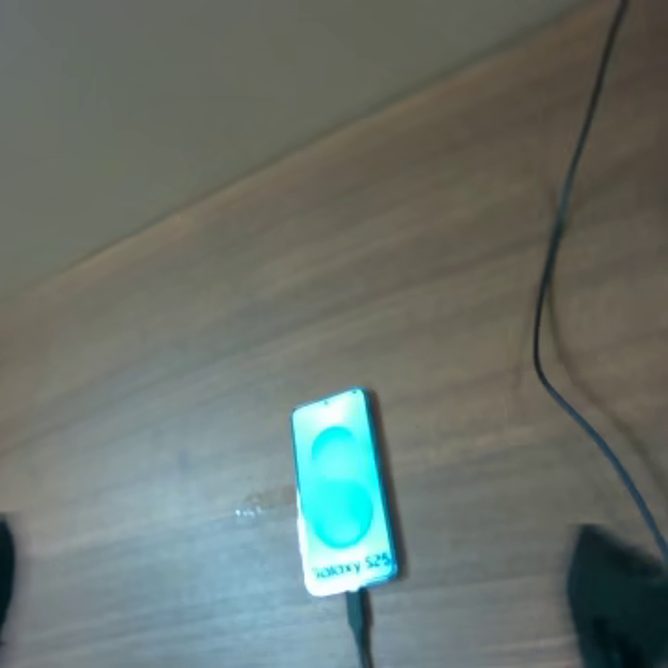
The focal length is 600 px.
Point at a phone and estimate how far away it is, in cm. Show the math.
Position in the image: (344, 526)
Edges: (322, 399), (353, 589)
Size in the image = √((353 - 322)² + (589 - 399)²) = 193 px
Real size ≈ 14.6 cm
Distance = focal length × real size / size in the image = 600 × 14.6 / 193 = 45.4 cm
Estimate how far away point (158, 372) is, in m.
0.624
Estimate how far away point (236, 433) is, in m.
0.535
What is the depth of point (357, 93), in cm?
61.1
